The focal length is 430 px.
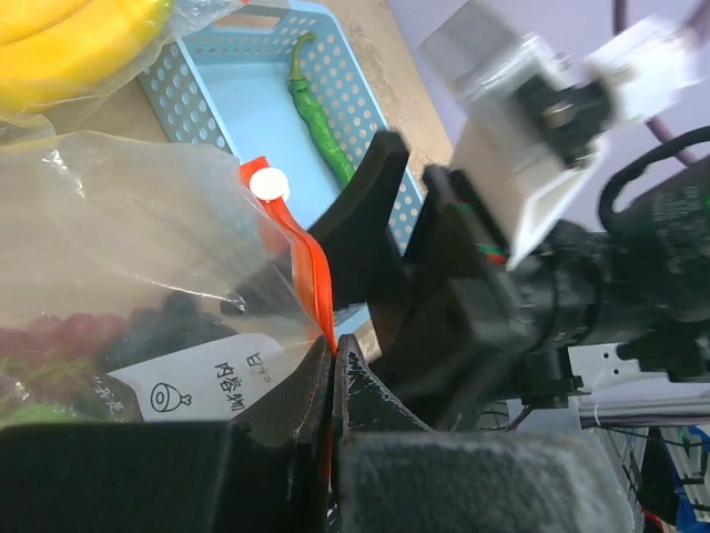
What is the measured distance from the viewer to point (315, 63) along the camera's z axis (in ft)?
1.58

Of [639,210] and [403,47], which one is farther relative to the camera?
[403,47]

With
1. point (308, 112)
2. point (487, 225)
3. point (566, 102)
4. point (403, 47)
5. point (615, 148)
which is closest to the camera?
point (566, 102)

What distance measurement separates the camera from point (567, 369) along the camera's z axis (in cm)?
44.2

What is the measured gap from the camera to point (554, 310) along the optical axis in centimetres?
17.9

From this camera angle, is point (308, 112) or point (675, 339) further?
point (308, 112)

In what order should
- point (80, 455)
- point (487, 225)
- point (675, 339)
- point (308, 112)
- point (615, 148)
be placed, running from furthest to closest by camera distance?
point (615, 148) → point (308, 112) → point (675, 339) → point (487, 225) → point (80, 455)

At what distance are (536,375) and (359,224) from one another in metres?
0.35

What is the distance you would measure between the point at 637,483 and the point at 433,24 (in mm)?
1038

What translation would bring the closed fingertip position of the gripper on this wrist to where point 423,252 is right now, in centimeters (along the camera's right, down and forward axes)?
(3.5, -3.2, 3.9)

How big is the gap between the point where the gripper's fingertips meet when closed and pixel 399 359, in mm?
30

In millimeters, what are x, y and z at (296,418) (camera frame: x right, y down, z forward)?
(-12, 27, 79)

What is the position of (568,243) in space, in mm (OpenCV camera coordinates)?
(93, -12, 192)

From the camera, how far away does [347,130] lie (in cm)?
49.4

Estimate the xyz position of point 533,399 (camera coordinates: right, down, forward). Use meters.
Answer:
(0.194, 0.144, 0.482)

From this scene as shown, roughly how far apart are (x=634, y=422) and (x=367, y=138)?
26.96 inches

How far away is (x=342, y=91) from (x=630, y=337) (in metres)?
0.39

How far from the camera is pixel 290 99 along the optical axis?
490 mm

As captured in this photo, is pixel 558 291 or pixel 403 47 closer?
pixel 558 291

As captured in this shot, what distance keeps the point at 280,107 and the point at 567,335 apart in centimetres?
39.8

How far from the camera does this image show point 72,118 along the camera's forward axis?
0.29 metres

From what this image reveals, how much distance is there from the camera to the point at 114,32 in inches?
10.37

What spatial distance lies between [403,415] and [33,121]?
0.978 feet

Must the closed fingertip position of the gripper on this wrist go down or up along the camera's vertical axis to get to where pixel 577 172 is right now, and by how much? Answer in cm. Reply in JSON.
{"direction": "up", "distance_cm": 5.8}

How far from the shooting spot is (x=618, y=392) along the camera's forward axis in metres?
0.78

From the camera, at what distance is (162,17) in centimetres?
28.0

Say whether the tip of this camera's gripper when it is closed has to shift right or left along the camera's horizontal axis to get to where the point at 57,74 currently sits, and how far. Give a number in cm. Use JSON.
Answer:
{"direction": "left", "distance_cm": 17.1}
